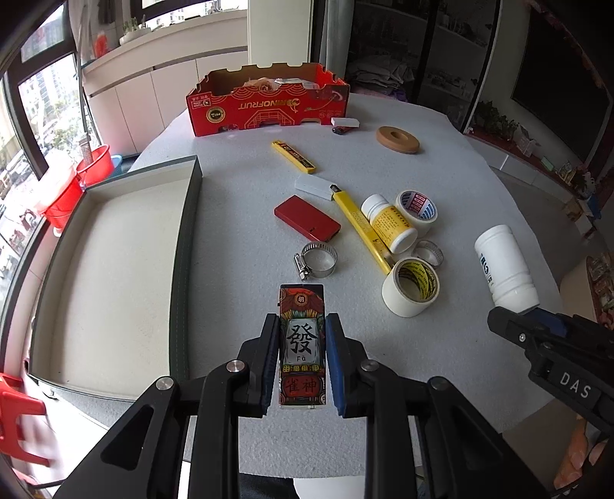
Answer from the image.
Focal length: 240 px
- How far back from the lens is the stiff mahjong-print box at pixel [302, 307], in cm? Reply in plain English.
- The depth is 12.3 cm.
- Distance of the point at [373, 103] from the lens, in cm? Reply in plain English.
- I'd say 48.8 cm.
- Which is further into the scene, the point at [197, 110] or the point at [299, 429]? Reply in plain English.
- the point at [197, 110]
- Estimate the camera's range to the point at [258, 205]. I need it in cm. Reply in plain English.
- 26.8 cm.
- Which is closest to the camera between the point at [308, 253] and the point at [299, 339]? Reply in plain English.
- Looks like the point at [299, 339].
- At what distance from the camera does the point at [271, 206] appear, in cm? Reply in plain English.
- Approximately 26.7 cm.
